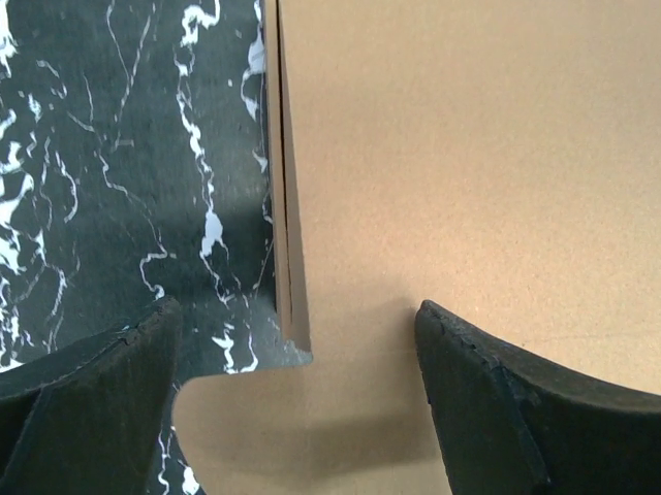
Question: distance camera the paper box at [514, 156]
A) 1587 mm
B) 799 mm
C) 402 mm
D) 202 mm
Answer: D) 202 mm

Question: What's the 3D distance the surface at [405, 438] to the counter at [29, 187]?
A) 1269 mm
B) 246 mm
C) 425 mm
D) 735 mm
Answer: B) 246 mm

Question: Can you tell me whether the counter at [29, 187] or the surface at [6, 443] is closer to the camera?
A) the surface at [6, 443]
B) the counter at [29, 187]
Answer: A) the surface at [6, 443]

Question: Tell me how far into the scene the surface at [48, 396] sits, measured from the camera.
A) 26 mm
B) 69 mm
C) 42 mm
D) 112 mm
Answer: B) 69 mm

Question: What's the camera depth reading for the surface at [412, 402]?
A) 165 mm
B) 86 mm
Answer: A) 165 mm

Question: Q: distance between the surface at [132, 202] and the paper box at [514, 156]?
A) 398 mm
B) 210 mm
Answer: B) 210 mm

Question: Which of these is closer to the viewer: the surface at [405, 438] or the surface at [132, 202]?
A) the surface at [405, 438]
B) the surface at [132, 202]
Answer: A) the surface at [405, 438]

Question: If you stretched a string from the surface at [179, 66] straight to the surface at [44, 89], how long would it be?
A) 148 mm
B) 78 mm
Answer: B) 78 mm

